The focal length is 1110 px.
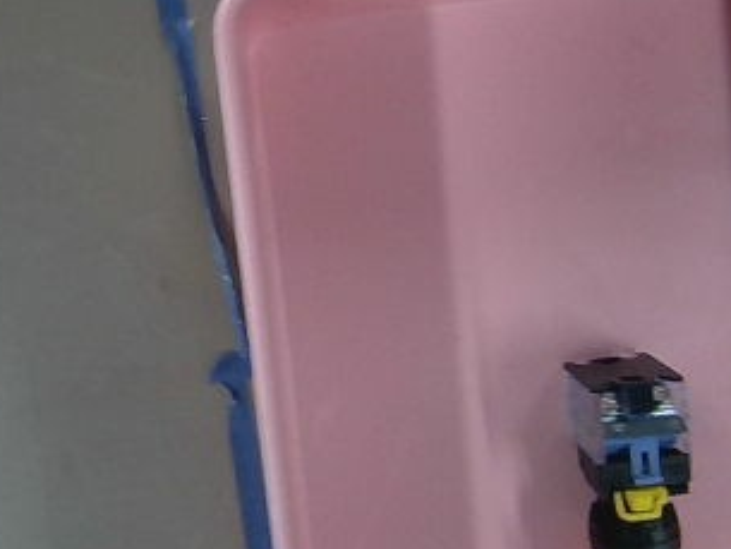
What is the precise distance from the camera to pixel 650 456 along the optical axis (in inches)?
14.25

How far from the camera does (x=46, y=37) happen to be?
1.155 ft

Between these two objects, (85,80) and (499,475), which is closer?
(85,80)

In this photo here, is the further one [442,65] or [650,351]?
[650,351]

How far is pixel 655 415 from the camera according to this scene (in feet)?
1.185

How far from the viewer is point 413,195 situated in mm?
375

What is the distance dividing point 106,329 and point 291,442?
7.4 centimetres

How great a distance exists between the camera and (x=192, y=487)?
383 millimetres

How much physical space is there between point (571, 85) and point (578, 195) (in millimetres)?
37

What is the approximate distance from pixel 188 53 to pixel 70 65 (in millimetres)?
39

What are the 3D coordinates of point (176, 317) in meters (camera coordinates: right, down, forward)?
(-0.064, 0.015, 0.373)

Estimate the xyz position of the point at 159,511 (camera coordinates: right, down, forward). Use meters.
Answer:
(-0.071, 0.082, 0.384)

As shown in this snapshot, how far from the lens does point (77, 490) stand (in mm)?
379

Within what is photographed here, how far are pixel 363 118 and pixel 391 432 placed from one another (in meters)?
0.108

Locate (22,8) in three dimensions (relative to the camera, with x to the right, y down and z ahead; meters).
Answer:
(-0.111, -0.087, 0.350)

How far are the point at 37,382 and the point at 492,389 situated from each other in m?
0.155

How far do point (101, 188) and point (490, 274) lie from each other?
0.438ft

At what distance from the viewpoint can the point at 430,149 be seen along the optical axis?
0.373 meters

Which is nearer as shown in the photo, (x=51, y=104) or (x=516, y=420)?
(x=51, y=104)

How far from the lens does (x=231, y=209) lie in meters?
0.369

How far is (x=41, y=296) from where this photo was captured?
1.202 feet
